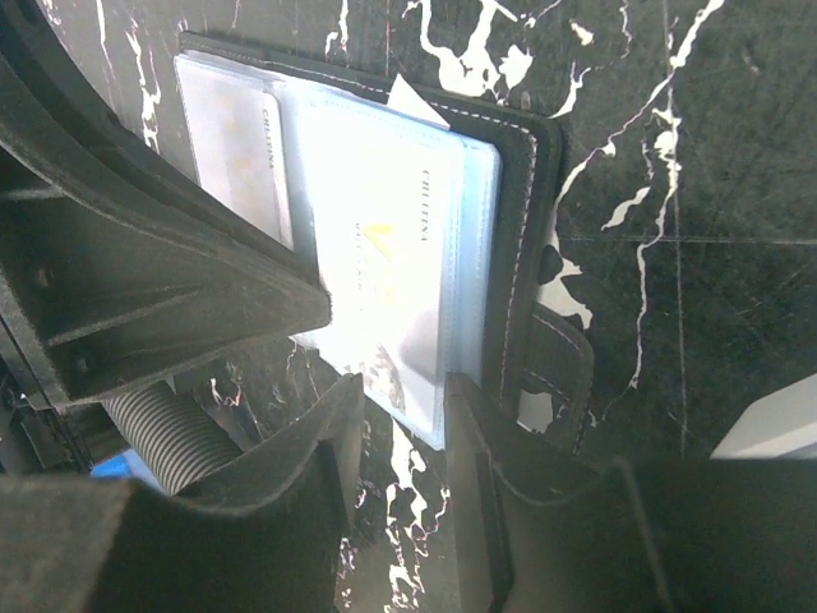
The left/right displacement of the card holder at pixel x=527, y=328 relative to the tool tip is 1.2 in right.
